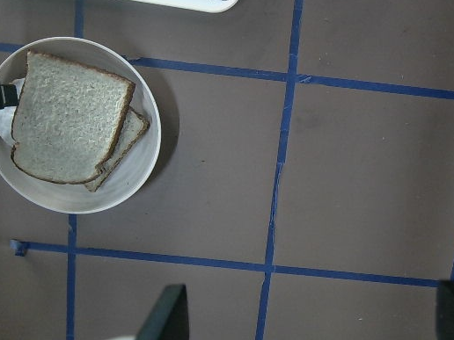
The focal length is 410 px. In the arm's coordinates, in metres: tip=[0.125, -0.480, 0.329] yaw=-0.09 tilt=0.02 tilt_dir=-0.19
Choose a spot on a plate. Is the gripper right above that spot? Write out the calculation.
Plate: at (64, 198)
Going straight down, the gripper lands at: (284, 161)
Offset right in the picture ≈ -0.259 m
Offset up in the picture ≈ -0.035 m
Picture right, in the arm's axes = (cos(yaw), sin(yaw)) = (cos(-0.09), sin(-0.09)) = (0.996, -0.090)
Picture up, in the arm's axes = (-sin(yaw), cos(yaw)) = (0.090, 0.996)
Move = offset right · picture right + offset up · picture up = -0.259 · (0.996, -0.090) + (-0.035) · (0.090, 0.996) = (-0.261, -0.012) m
Target = tip + move = (0.125, -0.480) + (-0.261, -0.012) = (-0.136, -0.492) m
Distance to move = √((-0.261)² + (-0.012)²) = 0.261 m
Lined up (within 0.02 m)? 0.261 ≥ 0.02, so no
